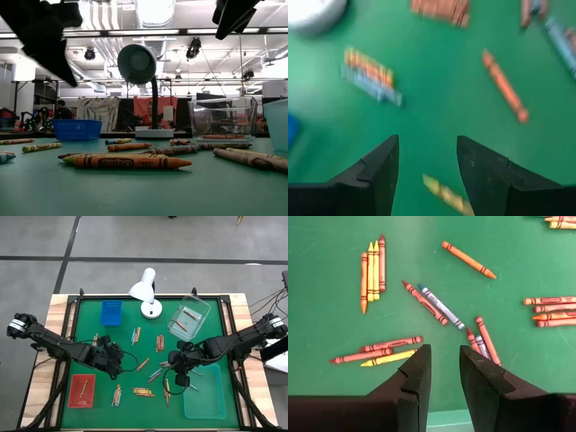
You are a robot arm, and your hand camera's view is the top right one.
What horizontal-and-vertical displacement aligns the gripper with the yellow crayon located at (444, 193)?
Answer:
Move 2.3 centimetres to the right and 9.1 centimetres down to align with the yellow crayon located at (444, 193).
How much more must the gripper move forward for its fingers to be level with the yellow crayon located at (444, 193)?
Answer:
The yellow crayon located at (444, 193) is 5.8 centimetres ahead.
